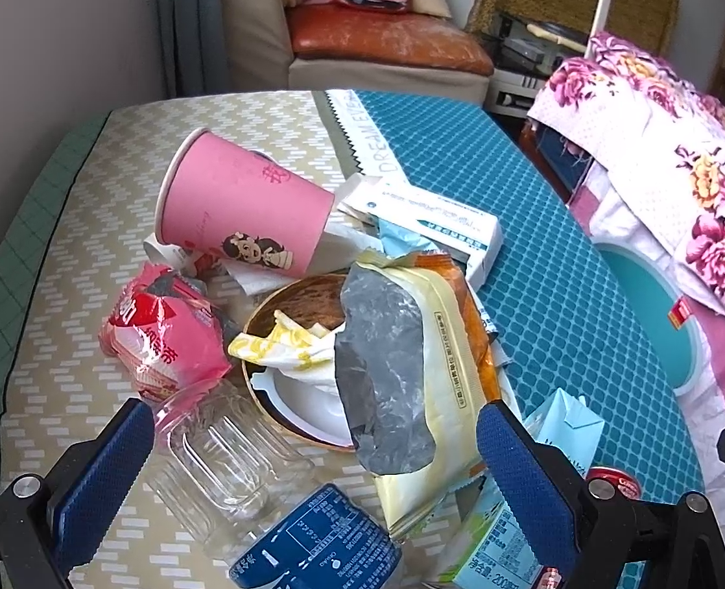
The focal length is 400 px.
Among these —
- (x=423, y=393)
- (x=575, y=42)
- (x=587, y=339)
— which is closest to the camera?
(x=423, y=393)

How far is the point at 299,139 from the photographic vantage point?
40.5 centimetres

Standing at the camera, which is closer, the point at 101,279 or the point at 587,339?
the point at 101,279

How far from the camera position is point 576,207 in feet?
2.53

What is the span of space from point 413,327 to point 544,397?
0.471 ft

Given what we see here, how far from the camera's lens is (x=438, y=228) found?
0.30 metres

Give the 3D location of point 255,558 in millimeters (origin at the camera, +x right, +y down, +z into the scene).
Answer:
(-36, 97, 119)

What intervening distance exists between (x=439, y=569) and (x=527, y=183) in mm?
396

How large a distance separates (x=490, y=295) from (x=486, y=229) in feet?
0.17

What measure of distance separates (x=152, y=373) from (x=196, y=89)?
1074 millimetres

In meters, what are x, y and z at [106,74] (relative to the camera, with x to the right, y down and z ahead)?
(-0.484, -0.438, 0.571)

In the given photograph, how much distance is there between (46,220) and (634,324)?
56.3 centimetres

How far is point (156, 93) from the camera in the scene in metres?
0.91

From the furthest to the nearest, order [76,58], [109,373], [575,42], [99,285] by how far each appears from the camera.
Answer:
[575,42] → [76,58] → [99,285] → [109,373]

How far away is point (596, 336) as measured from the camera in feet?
0.96

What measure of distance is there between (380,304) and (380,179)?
196 mm

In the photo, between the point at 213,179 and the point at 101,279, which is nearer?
the point at 213,179

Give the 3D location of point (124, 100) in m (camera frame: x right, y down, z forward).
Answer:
(-0.513, -0.436, 0.688)

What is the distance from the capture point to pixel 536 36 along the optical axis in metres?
1.22

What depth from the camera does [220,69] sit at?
3.056ft

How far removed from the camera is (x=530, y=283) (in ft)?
1.04

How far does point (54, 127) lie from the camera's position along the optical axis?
1.365 ft

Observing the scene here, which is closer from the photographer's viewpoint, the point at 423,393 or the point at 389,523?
the point at 389,523
